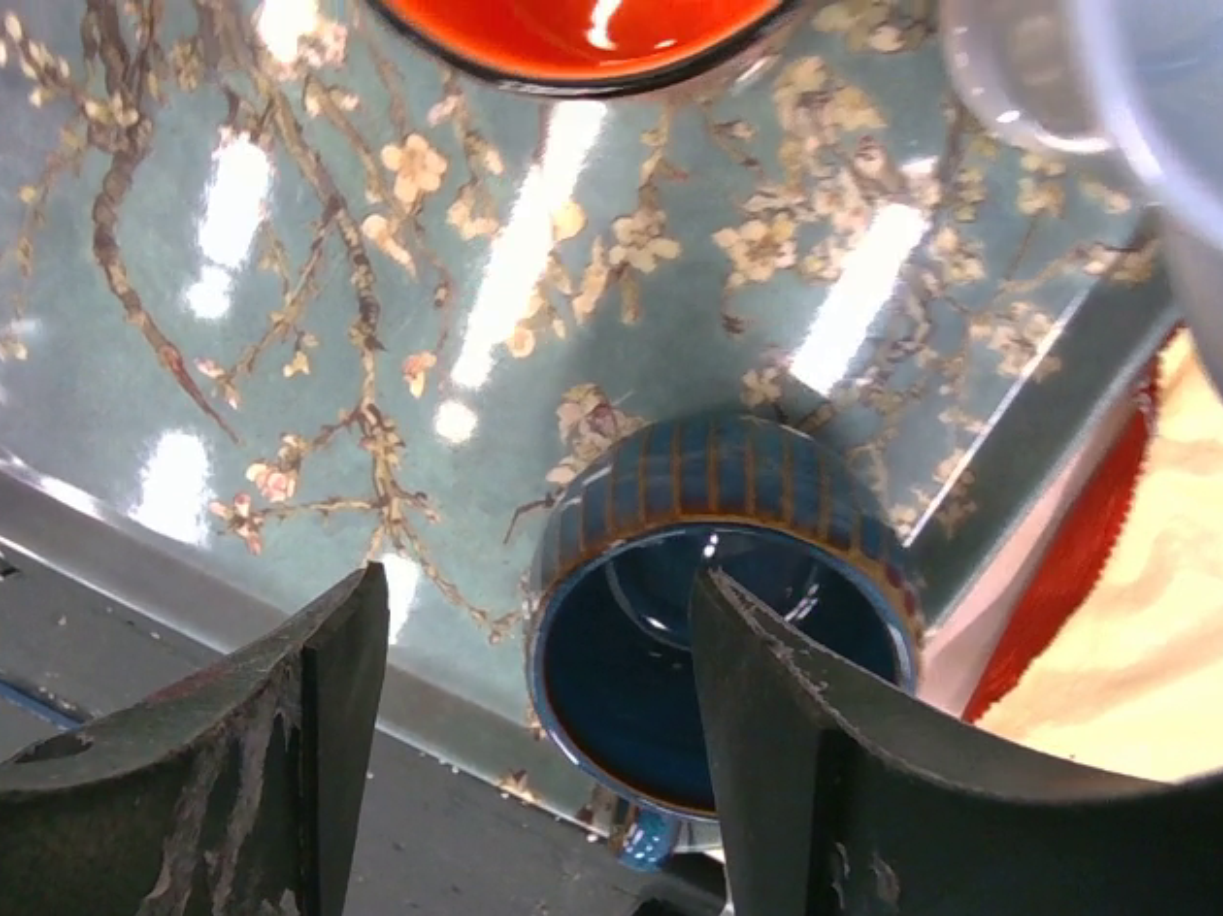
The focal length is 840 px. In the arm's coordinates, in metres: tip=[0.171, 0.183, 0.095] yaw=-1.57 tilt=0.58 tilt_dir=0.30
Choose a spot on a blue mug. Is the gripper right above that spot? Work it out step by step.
Blue mug: pixel (622, 670)
Where the gripper would land: (560, 540)
Error right in the image ≈ 0.011 m
Error up in the image ≈ -0.048 m
Image right, in the arm's axes = (cos(yaw), sin(yaw)) = (cos(-1.57), sin(-1.57)) = (0.001, -1.000)
Image up, in the arm's axes = (-sin(yaw), cos(yaw)) = (1.000, 0.001)
Move = error right × image right + error up × image up = 0.011 × (0.001, -1.000) + (-0.048) × (1.000, 0.001) = (-0.048, -0.011) m
New position = tip + move = (0.171, 0.183) + (-0.048, -0.011) = (0.123, 0.172) m
Distance to move = √((-0.048)² + (-0.011)²) = 0.049 m
Lined up (within 0.02 m)? 0.049 ≥ 0.02, so no
